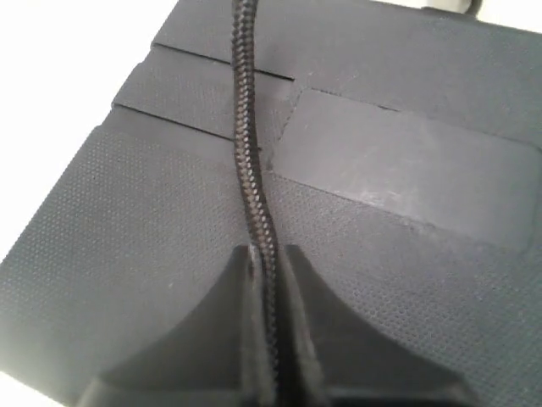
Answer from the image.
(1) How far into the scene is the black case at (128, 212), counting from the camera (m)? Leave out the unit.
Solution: 0.162
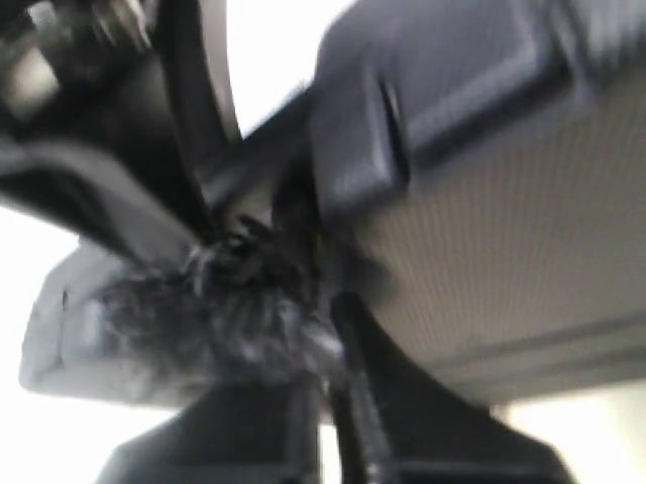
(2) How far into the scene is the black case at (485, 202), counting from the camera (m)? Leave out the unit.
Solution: 0.094
